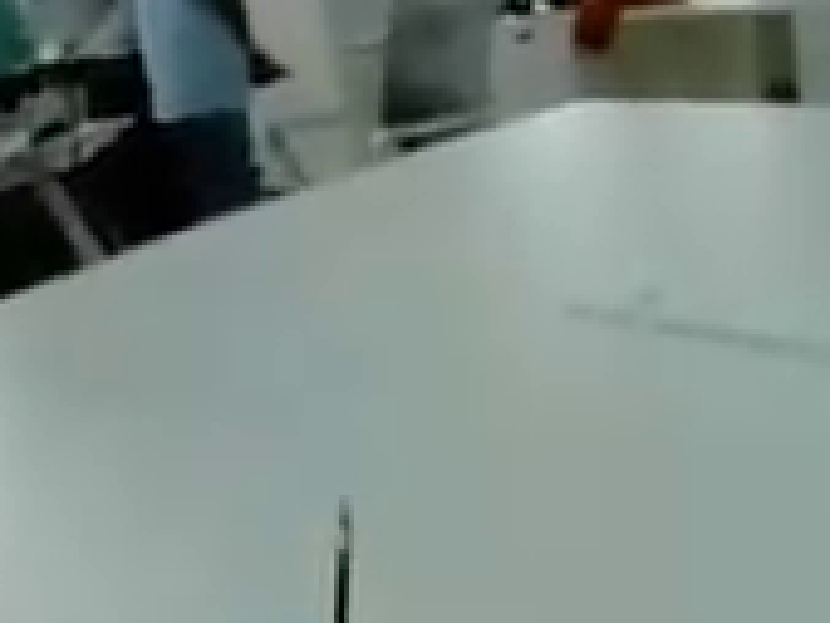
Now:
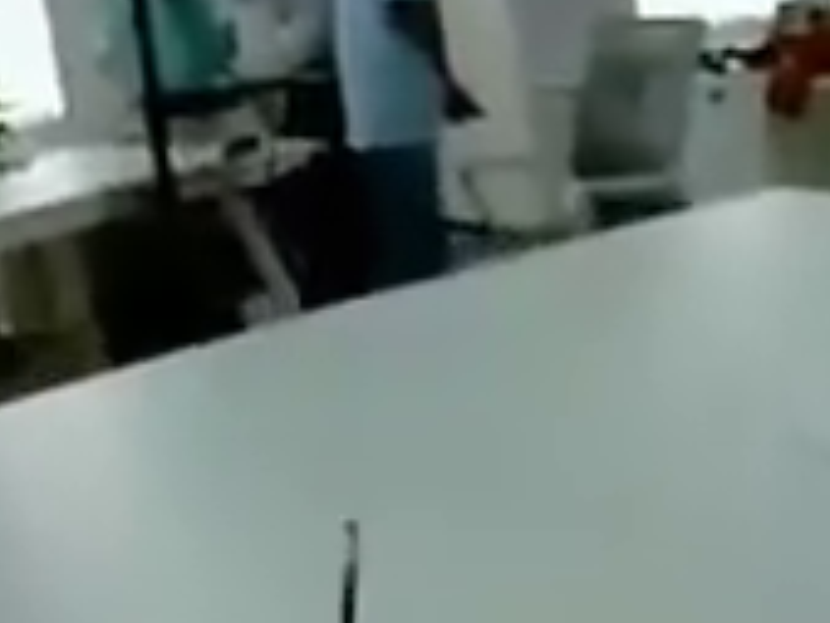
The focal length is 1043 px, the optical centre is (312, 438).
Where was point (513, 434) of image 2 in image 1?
[299, 338]
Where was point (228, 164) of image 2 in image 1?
[36, 150]
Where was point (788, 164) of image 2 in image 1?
[595, 89]
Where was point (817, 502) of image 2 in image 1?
[600, 360]
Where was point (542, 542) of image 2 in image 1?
[324, 425]
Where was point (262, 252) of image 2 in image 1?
[78, 234]
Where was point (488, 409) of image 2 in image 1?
[276, 321]
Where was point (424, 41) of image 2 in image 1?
[226, 10]
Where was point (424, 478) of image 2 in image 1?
[211, 386]
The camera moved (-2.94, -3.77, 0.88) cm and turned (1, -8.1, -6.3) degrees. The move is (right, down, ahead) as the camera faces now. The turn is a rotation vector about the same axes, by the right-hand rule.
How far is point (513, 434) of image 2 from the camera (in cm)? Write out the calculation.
Same point in image 1: (299, 338)
Lens distortion: small
Without the rotation = (299, 338) rotated by (-1, 8.1, 6.3) degrees = (457, 363)
Parallax in y = 363 - 434 = -71 px
Pixels from centre = 363 - 438 = -75 px
Depth = (focal length × move down - pixels from centre × move ahead) / parallax = (1043 × (-3.77) - (-75) × 0.88) / (-71) = (-3932.11 - (-66)) / (-71) = -3866.11 / (-71) = 54.5 cm
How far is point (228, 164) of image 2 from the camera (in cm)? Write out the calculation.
Same point in image 1: (36, 150)
Lens distortion: too large to triangulate
Depth ≈ 205.3 cm
